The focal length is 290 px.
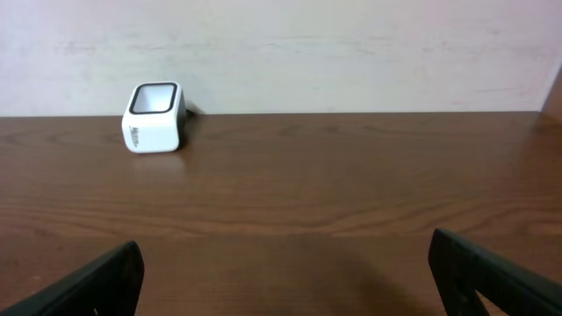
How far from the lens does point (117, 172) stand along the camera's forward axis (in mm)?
433

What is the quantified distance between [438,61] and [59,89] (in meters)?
0.778

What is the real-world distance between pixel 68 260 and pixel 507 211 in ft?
1.654

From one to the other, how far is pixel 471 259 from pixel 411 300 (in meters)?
0.212

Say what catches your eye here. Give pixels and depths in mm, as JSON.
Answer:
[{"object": "pale wall", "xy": [281, 44], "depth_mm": 542}]

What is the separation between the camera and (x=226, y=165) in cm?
44.4

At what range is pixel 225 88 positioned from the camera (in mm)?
587

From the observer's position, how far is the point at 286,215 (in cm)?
34.7

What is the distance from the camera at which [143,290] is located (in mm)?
265

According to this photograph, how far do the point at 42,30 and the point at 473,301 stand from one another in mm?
735

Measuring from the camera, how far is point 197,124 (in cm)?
57.9

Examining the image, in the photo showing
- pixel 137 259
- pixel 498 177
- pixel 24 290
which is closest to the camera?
pixel 137 259

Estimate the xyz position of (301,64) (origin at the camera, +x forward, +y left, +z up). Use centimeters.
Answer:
(56.1, -4.6, 18.2)

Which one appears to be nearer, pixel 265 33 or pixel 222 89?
pixel 265 33

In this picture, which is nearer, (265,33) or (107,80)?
(265,33)

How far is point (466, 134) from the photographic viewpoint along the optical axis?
51.8 cm

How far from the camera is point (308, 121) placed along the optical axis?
1.895 feet

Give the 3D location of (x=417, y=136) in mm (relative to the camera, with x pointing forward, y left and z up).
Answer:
(517, -254, 37)
